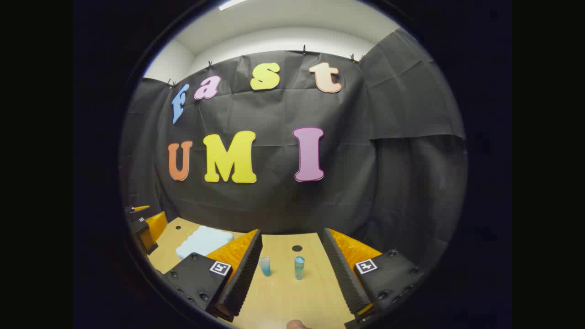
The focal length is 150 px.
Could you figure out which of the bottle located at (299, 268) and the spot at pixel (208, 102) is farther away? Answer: spot at pixel (208, 102)
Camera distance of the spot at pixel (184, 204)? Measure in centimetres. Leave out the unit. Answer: 84.6
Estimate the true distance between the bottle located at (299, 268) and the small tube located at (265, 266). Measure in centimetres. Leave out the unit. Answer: 12.5
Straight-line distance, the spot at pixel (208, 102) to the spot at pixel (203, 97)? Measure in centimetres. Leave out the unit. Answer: 9.9
